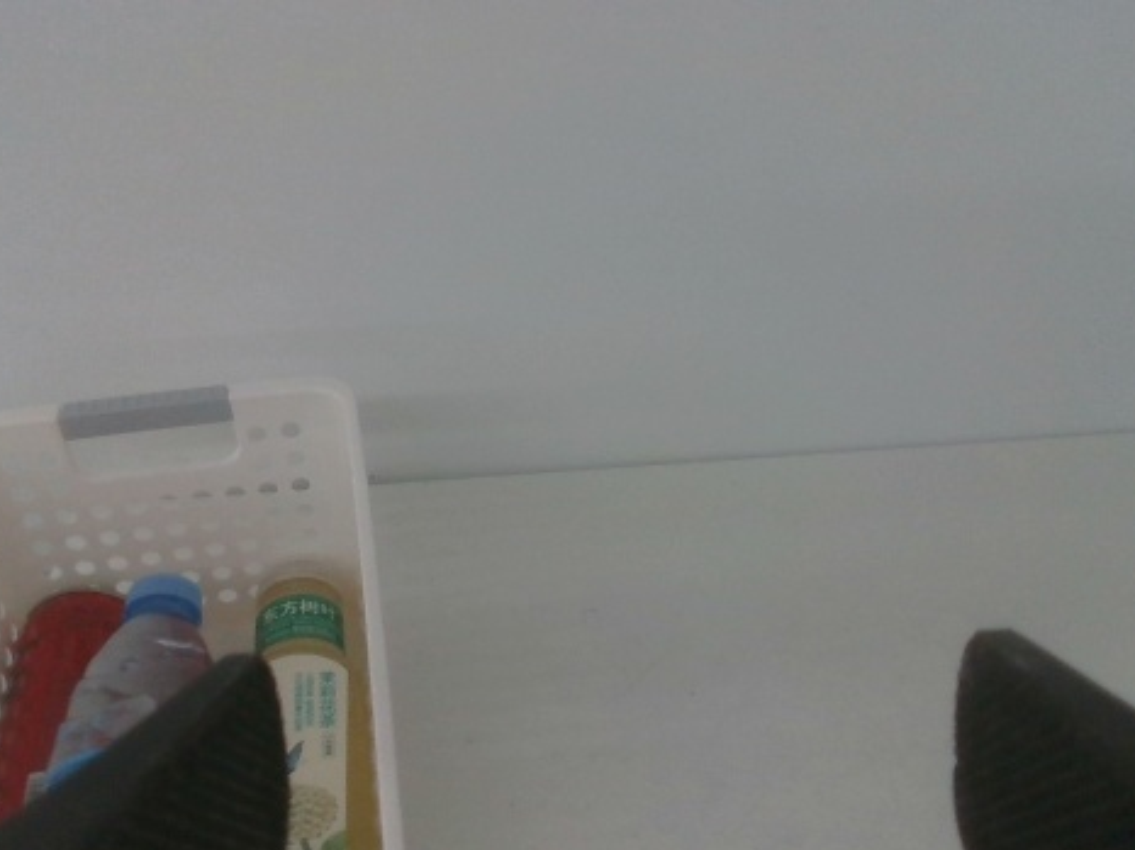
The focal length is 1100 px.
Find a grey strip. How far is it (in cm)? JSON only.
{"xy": [118, 415], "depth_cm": 49.2}
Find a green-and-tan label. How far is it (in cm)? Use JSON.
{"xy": [303, 617], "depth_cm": 51.1}
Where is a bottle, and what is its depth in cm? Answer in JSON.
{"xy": [152, 658], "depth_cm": 44.4}
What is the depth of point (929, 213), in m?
0.599
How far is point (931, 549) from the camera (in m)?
0.636
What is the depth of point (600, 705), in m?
0.552
